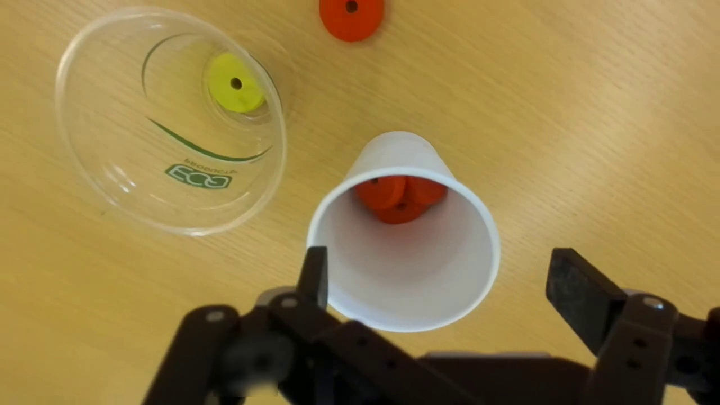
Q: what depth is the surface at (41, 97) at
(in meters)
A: 0.281m
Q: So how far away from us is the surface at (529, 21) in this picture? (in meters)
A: 0.242m
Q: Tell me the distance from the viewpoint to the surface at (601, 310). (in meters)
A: 0.126m
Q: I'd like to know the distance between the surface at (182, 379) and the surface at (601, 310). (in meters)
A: 0.118m
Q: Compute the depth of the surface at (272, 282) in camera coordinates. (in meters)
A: 0.341m
